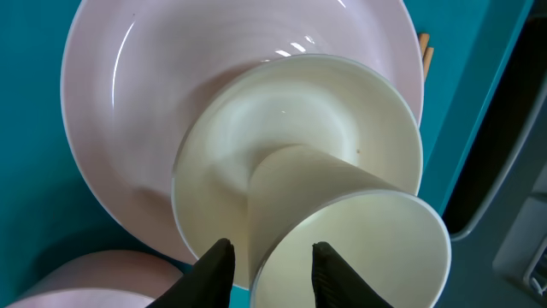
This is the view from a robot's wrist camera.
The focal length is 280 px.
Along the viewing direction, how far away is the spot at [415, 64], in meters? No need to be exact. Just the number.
0.16
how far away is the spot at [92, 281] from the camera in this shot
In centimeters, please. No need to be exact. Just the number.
13
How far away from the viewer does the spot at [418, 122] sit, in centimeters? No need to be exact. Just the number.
17
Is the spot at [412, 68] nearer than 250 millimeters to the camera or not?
Yes
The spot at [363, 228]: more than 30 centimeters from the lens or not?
No
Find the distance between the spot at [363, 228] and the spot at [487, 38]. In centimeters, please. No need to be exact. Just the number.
15
